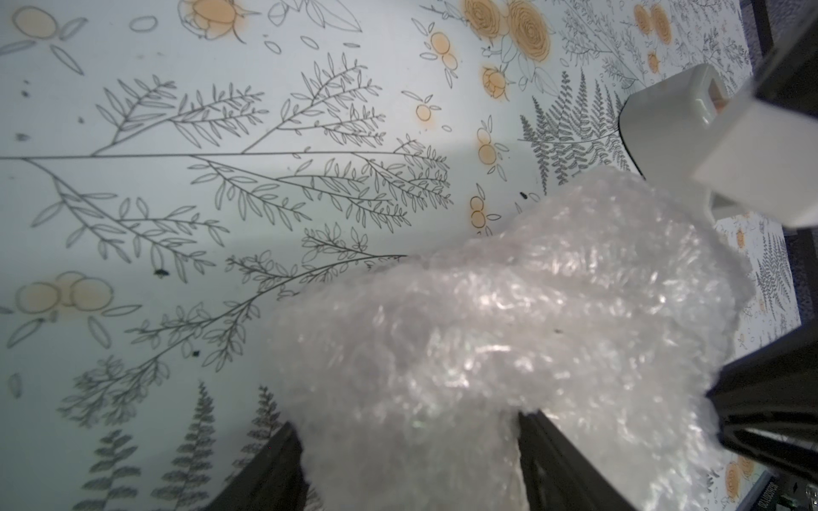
What's the distance from my viewpoint to the grey tape dispenser at pixel (663, 124)? Answer in inches. Answer in JSON.
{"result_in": 8.3}
Which direction and how far sideways to align the fingertips with the grey tape dispenser at pixel (663, 124)? Answer in inches. Answer in JSON. Count left as positive.
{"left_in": -7.3}
